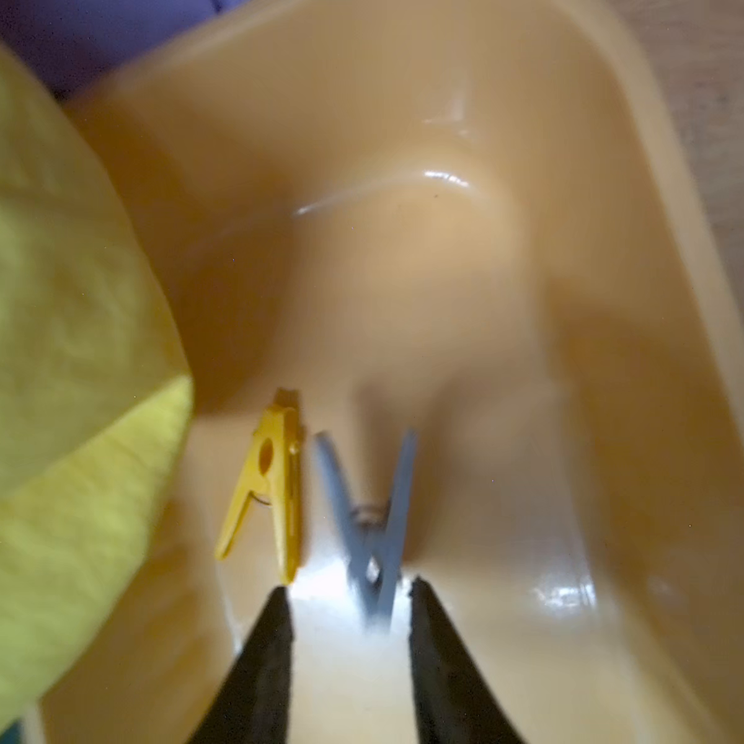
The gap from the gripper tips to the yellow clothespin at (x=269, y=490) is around 51 mm.
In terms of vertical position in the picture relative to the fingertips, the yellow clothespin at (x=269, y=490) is further up.
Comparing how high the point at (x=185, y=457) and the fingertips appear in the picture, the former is higher.
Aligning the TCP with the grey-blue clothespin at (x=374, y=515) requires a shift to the right.
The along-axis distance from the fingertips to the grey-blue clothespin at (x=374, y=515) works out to 42 mm.
